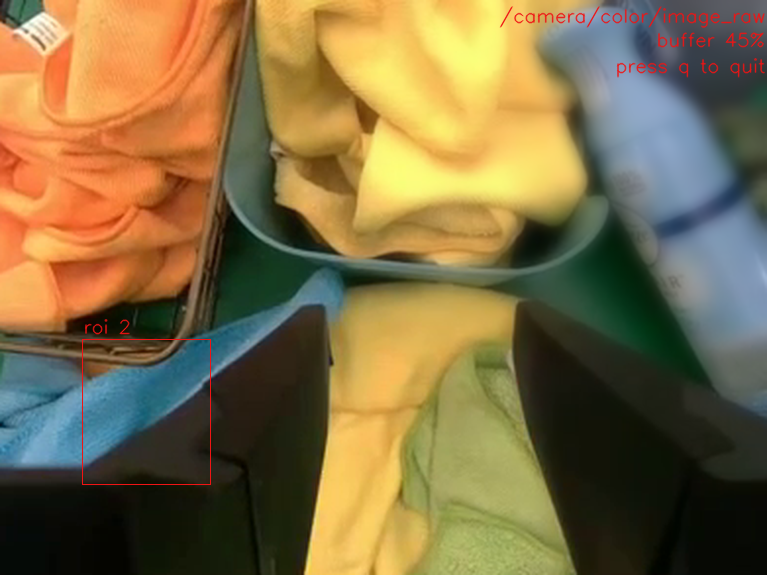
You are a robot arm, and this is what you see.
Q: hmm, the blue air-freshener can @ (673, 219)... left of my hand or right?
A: With the gripper as reference, the blue air-freshener can @ (673, 219) sits to the right.
